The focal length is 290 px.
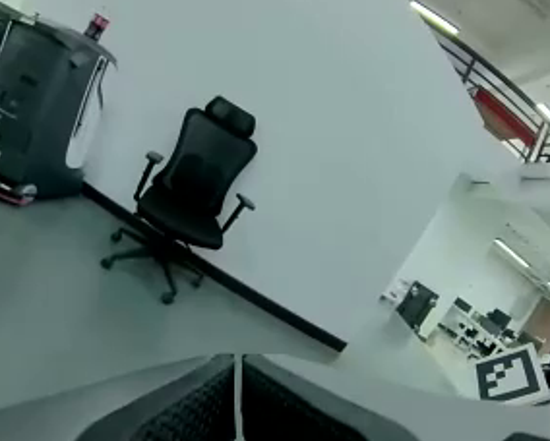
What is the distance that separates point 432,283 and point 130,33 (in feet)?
18.837

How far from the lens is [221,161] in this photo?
1.889m

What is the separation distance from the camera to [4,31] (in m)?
1.251

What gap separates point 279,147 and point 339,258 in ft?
2.948

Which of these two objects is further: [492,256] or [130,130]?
[492,256]

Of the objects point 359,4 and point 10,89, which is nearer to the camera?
point 10,89

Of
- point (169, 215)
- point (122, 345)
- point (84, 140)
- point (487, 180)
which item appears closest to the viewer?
point (122, 345)

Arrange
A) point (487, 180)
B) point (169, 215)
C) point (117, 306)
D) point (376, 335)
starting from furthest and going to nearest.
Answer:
point (487, 180), point (376, 335), point (169, 215), point (117, 306)

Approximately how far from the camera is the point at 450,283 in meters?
5.106

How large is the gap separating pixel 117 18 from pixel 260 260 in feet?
7.027

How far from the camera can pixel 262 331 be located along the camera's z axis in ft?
6.189

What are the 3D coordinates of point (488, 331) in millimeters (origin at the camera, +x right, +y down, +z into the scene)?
(5385, 2749, 6406)

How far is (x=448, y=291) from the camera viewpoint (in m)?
5.136

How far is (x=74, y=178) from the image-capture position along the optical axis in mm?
1816

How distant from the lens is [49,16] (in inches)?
66.77

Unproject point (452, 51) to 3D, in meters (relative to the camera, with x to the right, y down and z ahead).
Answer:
(2.863, -2.615, 3.957)

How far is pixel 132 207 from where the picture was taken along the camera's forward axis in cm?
198.4

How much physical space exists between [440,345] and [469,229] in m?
2.595

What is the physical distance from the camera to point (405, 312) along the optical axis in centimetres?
516.2

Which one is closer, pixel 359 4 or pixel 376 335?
pixel 359 4

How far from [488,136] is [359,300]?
3294mm

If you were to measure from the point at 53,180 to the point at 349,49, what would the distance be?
2233 millimetres

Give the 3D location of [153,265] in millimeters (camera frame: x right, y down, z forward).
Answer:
(-789, 306, 1800)
